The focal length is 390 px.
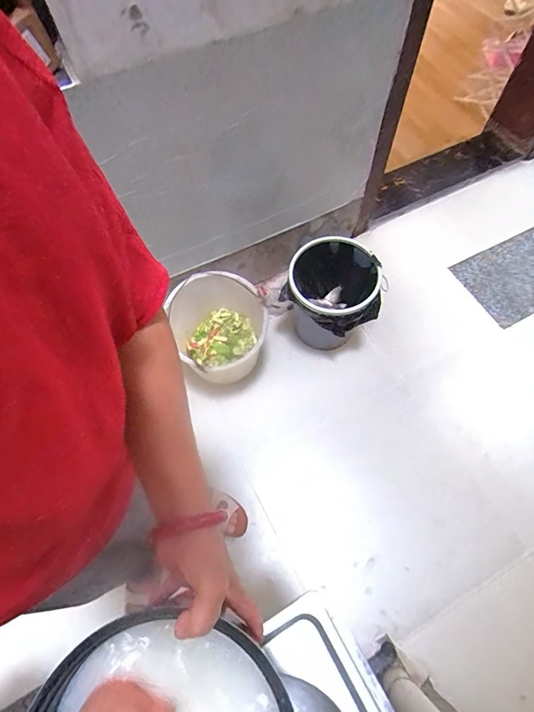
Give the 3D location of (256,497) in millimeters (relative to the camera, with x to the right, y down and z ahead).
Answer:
(-31, 407, 1134)

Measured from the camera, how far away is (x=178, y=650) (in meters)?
0.339

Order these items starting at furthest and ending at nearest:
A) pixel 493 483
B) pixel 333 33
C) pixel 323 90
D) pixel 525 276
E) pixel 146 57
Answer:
pixel 525 276
pixel 493 483
pixel 323 90
pixel 333 33
pixel 146 57

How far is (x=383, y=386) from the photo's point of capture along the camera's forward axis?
1329 millimetres

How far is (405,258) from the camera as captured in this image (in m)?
1.428

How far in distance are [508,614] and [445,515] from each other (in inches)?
10.21

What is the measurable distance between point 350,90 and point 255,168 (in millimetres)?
328

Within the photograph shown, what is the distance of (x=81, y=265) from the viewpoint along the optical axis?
0.727 ft

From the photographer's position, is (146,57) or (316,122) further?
(316,122)

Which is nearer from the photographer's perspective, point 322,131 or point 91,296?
point 91,296

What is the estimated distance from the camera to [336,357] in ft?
4.454

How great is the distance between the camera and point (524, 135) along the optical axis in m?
1.257

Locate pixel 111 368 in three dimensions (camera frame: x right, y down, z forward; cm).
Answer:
(-10.7, 0.9, 27.2)

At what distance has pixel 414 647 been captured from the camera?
958 millimetres

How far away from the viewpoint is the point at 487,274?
4.367 ft

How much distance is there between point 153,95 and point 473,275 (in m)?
1.106

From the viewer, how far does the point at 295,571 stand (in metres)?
1.028

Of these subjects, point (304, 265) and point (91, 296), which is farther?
point (304, 265)

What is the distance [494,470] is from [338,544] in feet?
1.698

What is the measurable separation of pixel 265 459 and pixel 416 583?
1.692 ft

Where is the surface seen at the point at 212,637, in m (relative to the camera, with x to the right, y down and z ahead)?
(-0.049, 0.250, 0.349)

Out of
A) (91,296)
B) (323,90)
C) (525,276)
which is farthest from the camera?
(525,276)

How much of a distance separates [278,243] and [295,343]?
353 mm
